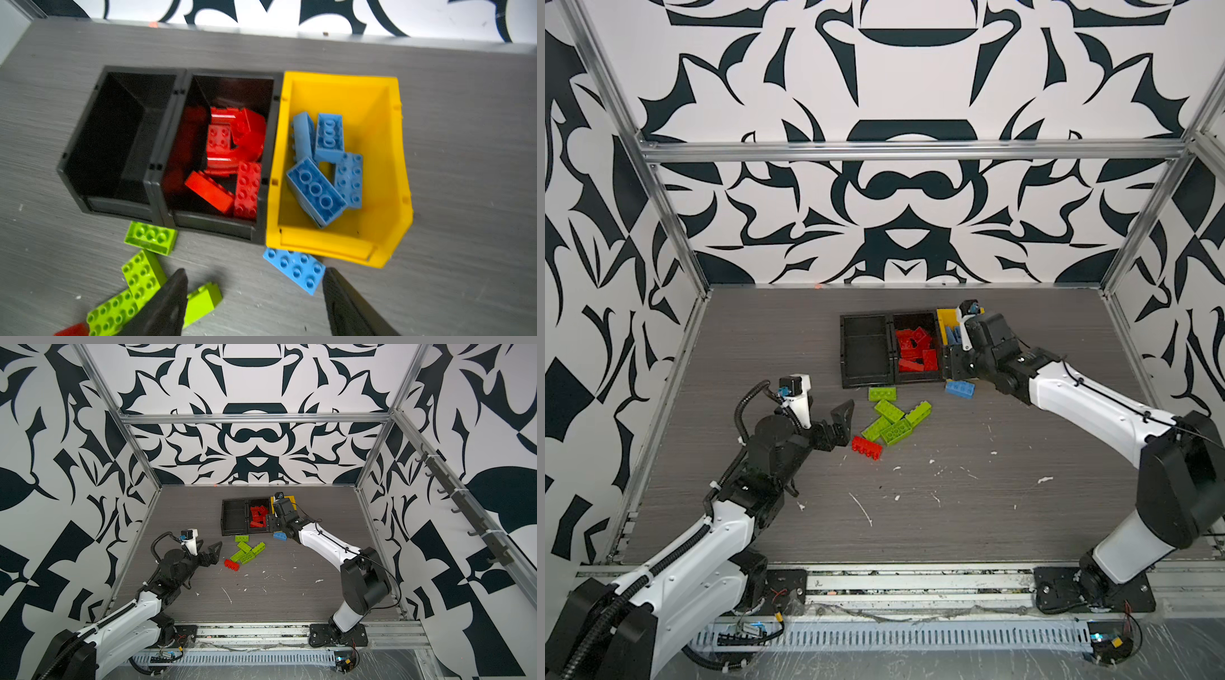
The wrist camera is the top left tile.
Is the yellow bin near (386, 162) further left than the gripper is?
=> no
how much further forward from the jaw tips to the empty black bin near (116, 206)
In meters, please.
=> around 0.127 m
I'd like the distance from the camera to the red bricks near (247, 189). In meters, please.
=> around 0.228 m
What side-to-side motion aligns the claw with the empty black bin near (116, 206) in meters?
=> left by 0.170 m
